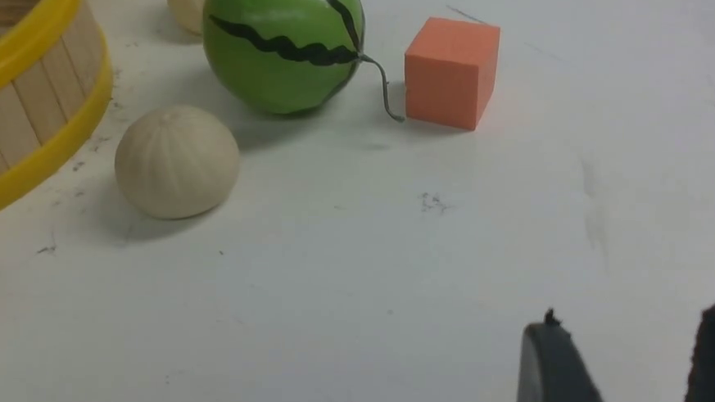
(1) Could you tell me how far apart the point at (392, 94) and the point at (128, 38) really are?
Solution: ~16.5 cm
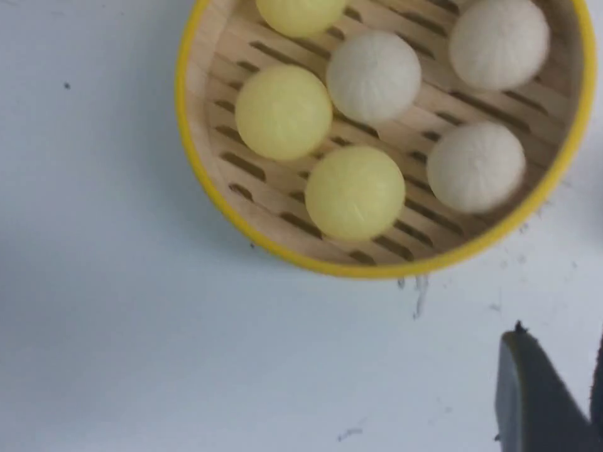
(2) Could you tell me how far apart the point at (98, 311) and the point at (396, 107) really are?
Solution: ~24.3 cm
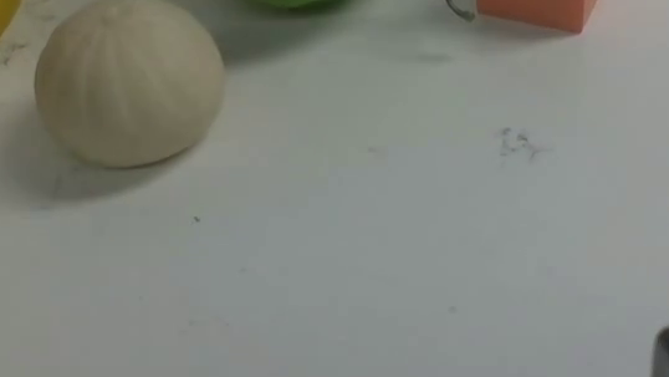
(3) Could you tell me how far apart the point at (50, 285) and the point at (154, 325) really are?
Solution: ~3.2 cm
